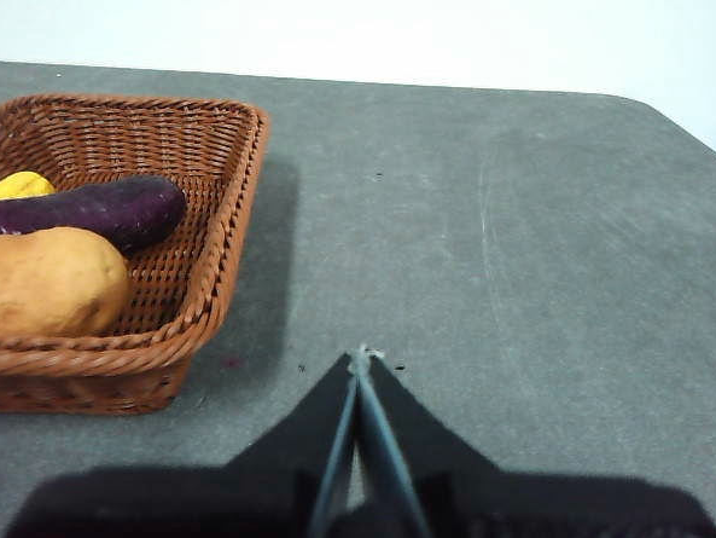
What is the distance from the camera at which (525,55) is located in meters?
0.690

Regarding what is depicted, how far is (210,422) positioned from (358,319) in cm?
10.6

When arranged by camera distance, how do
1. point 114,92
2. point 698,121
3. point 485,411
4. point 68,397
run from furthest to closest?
point 698,121 > point 114,92 > point 485,411 > point 68,397

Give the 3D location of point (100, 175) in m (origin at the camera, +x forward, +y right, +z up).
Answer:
(0.424, -0.199, 0.072)

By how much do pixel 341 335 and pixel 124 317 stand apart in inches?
4.73

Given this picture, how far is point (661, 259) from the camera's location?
40.7 centimetres

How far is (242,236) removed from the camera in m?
0.288

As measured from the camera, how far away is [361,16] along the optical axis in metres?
0.659

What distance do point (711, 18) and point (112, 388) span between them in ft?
2.562

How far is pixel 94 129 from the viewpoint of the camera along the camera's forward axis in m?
0.414

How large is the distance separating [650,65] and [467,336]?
0.577 metres

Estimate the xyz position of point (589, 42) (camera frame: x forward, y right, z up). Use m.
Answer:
(0.682, 0.292, 0.285)

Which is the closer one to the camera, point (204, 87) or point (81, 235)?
point (81, 235)

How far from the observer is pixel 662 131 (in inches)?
25.49

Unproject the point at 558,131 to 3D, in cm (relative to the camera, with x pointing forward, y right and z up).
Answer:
(61.9, 22.9, 15.8)

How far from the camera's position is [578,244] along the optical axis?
16.36 inches

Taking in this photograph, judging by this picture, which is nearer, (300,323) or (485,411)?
(485,411)

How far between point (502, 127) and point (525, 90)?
0.157m

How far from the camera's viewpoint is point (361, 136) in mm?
565

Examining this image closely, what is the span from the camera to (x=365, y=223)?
0.420 m

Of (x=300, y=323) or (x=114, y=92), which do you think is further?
(x=114, y=92)

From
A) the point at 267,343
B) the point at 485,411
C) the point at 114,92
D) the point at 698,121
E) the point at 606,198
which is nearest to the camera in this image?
the point at 485,411

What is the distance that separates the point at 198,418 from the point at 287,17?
1.793 ft
